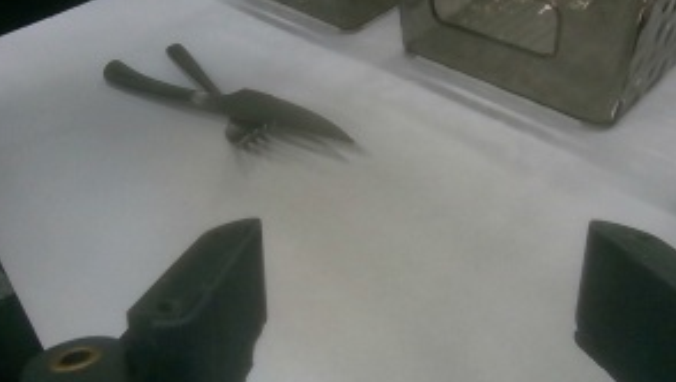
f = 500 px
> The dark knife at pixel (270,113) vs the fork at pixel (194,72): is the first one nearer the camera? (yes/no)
yes
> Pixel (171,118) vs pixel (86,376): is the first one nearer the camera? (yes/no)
no
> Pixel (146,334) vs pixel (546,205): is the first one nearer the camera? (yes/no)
yes
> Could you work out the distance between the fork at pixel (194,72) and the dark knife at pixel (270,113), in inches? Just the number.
3.6
